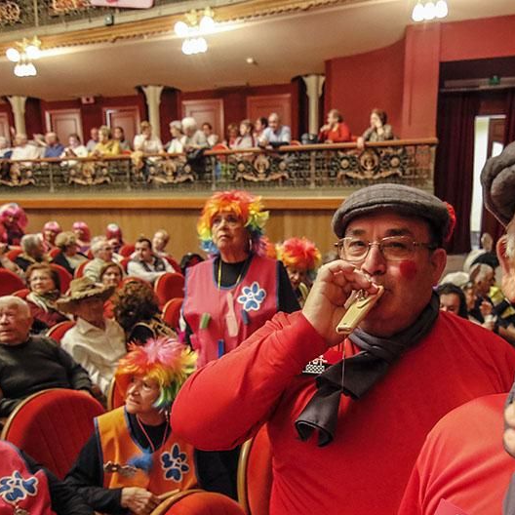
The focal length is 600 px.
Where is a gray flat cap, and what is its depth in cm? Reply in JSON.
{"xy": [396, 206], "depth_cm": 97.3}
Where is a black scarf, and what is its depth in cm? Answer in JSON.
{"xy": [358, 374], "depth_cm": 92.9}
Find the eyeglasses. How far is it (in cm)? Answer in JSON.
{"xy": [383, 246], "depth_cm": 99.3}
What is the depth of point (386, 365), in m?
0.94
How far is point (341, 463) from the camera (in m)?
0.92
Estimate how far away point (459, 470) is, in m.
0.68
